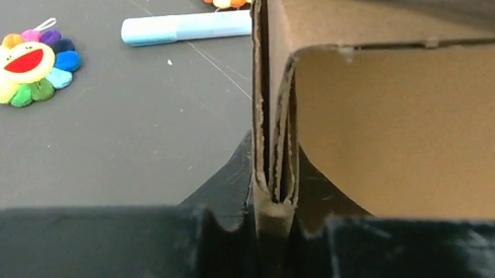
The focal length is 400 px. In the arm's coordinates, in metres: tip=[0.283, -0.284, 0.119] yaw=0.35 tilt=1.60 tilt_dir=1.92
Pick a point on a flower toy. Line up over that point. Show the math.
Flower toy: pixel (34, 62)
Going straight down, the gripper lands at: (280, 242)
Offset right in the picture ≈ -0.191 m
Offset up in the picture ≈ 0.133 m
Picture right, in the arm's axes = (cos(yaw), sin(yaw)) = (cos(0.35), sin(0.35)) = (0.939, 0.343)
Picture up, in the arm's axes = (-sin(yaw), cos(yaw)) = (-0.343, 0.939)
Move = offset right * picture right + offset up * picture up = -0.191 * (0.939, 0.343) + 0.133 * (-0.343, 0.939) = (-0.225, 0.059) m
Goal = tip + move = (0.283, -0.284) + (-0.225, 0.059) = (0.058, -0.225) m
Distance to move = sqrt((-0.225)^2 + 0.059^2) = 0.233 m
Lined up already (within 0.02 m)? 0.233 >= 0.02, so no
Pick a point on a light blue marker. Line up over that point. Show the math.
Light blue marker: pixel (154, 30)
Going straight down, the gripper lands at: (280, 242)
Offset right in the picture ≈ -0.103 m
Offset up in the picture ≈ 0.165 m
Picture right, in the arm's axes = (cos(yaw), sin(yaw)) = (cos(0.35), sin(0.35)) = (0.939, 0.343)
Picture up, in the arm's axes = (-sin(yaw), cos(yaw)) = (-0.343, 0.939)
Move = offset right * picture right + offset up * picture up = -0.103 * (0.939, 0.343) + 0.165 * (-0.343, 0.939) = (-0.153, 0.120) m
Goal = tip + move = (0.283, -0.284) + (-0.153, 0.120) = (0.130, -0.164) m
Distance to move = sqrt((-0.153)^2 + 0.120^2) = 0.194 m
Lined up already (within 0.02 m)? 0.194 >= 0.02, so no
